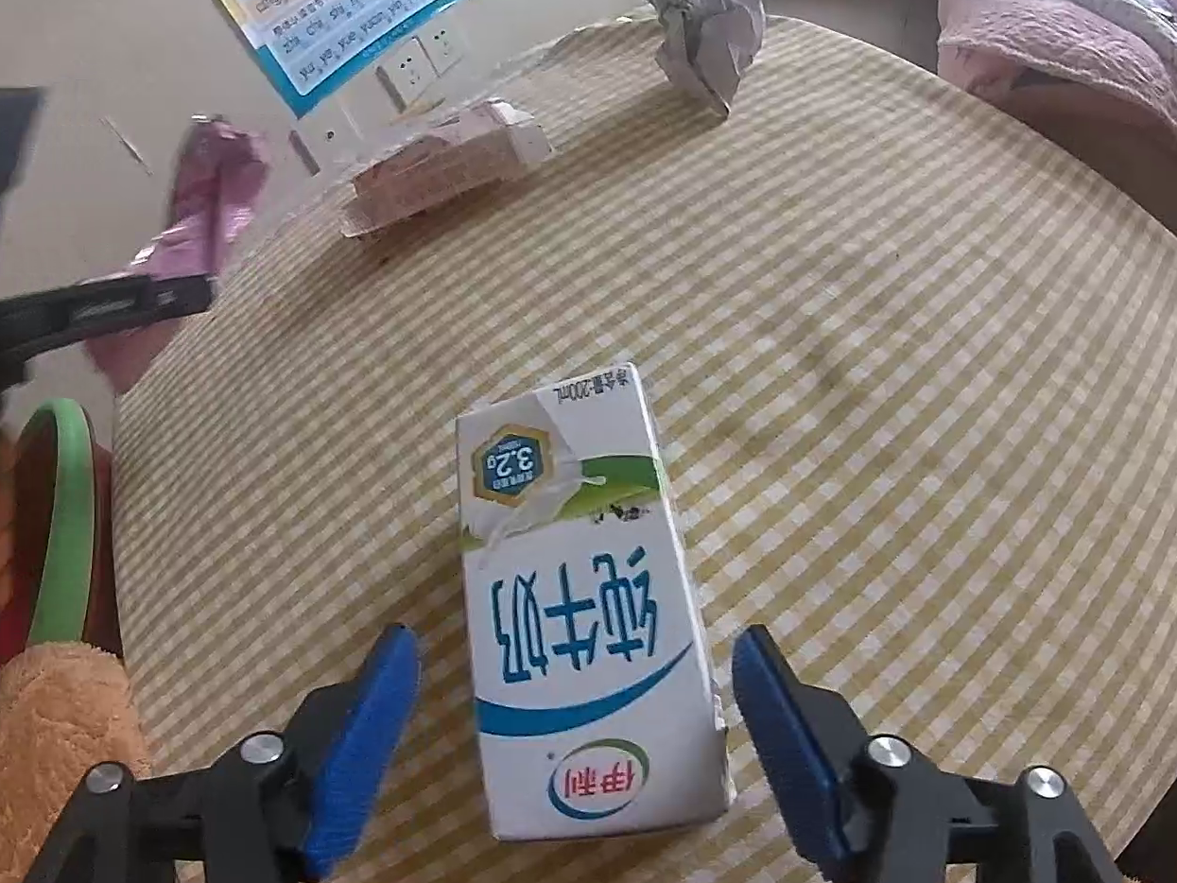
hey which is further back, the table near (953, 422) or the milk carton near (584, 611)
the table
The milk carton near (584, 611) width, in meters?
0.049 m
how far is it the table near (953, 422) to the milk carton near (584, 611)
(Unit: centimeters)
13.1 cm
